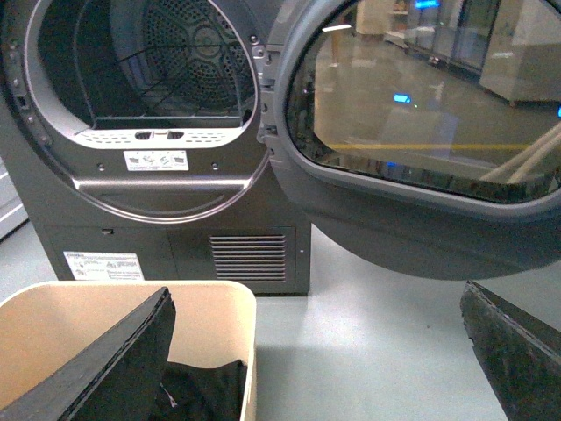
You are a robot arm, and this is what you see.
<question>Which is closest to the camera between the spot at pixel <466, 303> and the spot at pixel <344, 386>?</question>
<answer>Comparing the spot at pixel <466, 303> and the spot at pixel <344, 386>, the smaller distance from the camera belongs to the spot at pixel <466, 303>.</answer>
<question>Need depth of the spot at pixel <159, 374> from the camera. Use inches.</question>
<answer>The camera sees the spot at pixel <159, 374> at a depth of 3.6 inches.</answer>
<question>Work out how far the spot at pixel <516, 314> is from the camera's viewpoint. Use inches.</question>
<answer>From the viewpoint of this photo, the spot at pixel <516, 314> is 3.2 inches away.</answer>
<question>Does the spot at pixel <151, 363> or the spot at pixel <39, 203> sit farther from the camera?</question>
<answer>Ranking the spot at pixel <151, 363> and the spot at pixel <39, 203> by depth, the farther comes out as the spot at pixel <39, 203>.</answer>
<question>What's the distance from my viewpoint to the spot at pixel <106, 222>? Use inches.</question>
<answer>From where the picture was taken, the spot at pixel <106, 222> is about 28.5 inches away.</answer>
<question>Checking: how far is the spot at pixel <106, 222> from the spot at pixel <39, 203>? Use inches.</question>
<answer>Going straight from the spot at pixel <106, 222> to the spot at pixel <39, 203> covers 5.4 inches.</answer>
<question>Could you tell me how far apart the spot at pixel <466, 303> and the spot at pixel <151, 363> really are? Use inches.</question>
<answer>Between the spot at pixel <466, 303> and the spot at pixel <151, 363>, the distance is 3.3 inches.</answer>
